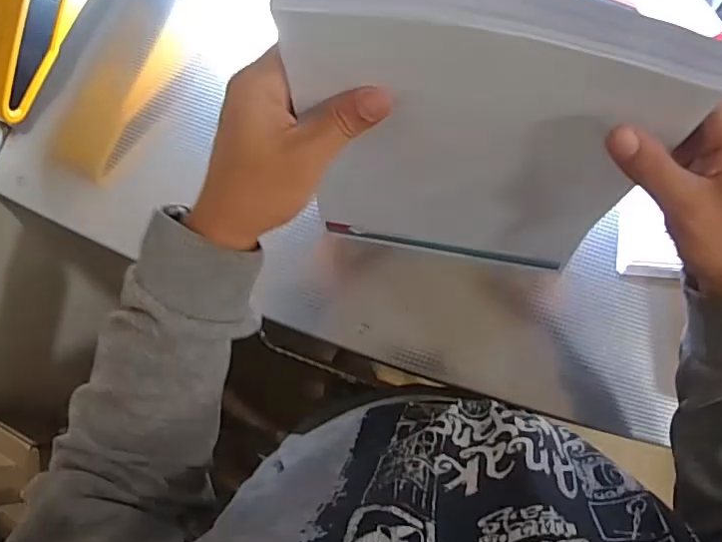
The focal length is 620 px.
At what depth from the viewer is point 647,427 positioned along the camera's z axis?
48.4cm

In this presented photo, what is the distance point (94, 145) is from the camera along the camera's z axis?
25.43 inches

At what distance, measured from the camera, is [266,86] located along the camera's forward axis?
0.302m

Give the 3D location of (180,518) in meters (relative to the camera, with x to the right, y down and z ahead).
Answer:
(-0.116, 0.168, 0.372)

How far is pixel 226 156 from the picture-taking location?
0.316 m

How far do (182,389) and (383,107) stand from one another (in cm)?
20.3

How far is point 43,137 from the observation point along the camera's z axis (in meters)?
0.619

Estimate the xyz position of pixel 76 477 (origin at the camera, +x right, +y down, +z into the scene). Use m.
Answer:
(-0.162, 0.128, 0.319)

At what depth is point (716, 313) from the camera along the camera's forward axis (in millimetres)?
305

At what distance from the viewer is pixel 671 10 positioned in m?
0.541

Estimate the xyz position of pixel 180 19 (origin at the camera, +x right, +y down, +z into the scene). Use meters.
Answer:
(-0.217, -0.292, 0.662)

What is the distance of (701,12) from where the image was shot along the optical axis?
21.11 inches

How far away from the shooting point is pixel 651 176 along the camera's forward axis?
26.5 centimetres
